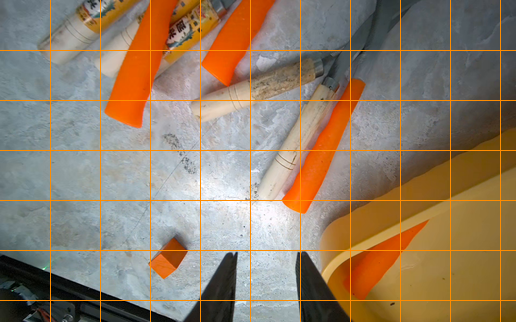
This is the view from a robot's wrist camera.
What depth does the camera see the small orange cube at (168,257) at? Approx. 23.6cm.
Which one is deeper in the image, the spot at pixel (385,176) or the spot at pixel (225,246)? The spot at pixel (225,246).
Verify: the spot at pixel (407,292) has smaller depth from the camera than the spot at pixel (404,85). No.
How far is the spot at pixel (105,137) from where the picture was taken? Approx. 22.9cm.
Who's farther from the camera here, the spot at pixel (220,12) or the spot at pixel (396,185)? The spot at pixel (396,185).
